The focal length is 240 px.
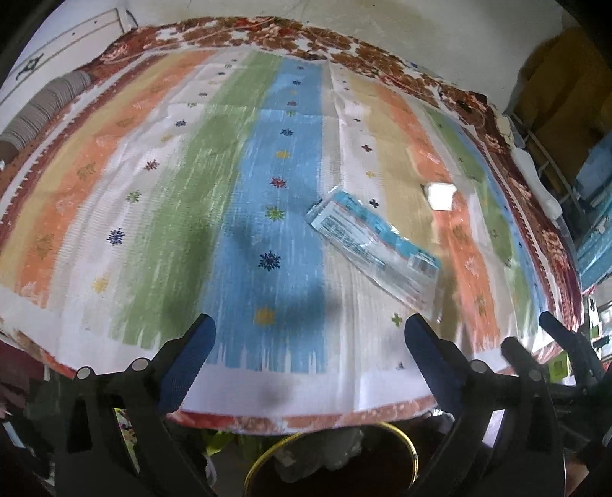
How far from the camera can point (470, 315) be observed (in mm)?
281

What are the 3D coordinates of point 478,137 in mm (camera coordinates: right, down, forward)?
(704, -483, 709)

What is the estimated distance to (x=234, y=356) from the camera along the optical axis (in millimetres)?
190

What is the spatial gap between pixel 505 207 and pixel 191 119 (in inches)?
31.09

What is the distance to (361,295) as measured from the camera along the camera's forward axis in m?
0.248

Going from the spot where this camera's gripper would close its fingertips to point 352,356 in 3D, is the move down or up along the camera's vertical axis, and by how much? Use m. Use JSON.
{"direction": "down", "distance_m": 0.068}

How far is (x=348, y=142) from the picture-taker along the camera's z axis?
37.5 cm

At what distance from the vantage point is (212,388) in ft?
0.559

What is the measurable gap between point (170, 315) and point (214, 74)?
0.549m

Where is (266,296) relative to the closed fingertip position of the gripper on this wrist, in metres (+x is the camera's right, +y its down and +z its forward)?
(-0.042, 0.008, 0.095)

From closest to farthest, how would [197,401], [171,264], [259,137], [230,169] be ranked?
[197,401] → [171,264] → [230,169] → [259,137]

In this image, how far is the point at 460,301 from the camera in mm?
281

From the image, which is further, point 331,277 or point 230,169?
point 230,169

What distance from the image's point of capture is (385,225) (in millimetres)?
301

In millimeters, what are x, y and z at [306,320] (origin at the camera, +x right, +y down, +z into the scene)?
(-3, 66, 223)

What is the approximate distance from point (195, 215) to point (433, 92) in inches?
40.63

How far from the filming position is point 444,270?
301mm

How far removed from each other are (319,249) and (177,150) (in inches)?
9.96

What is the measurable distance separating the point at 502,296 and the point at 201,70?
84.4cm

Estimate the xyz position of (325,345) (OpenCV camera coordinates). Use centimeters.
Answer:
(1.5, 8.9, 21.5)

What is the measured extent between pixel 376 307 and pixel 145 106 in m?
0.543

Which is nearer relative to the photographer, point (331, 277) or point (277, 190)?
point (331, 277)

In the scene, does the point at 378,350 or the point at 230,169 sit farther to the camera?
the point at 230,169

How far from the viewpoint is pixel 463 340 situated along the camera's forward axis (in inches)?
9.94

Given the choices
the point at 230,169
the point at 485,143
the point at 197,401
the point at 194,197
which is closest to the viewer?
the point at 197,401

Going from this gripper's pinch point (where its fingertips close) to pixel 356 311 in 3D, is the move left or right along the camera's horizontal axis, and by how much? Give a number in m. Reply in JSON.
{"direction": "right", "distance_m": 0.049}

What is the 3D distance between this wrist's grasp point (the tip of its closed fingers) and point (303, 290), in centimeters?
10.6
